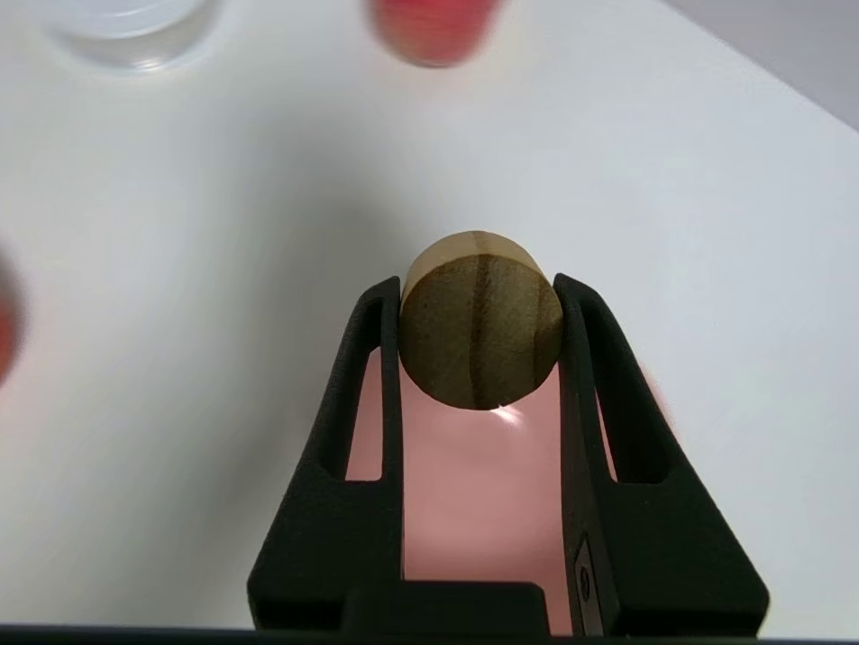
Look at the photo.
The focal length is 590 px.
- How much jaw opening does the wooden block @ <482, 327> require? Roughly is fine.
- 3 cm
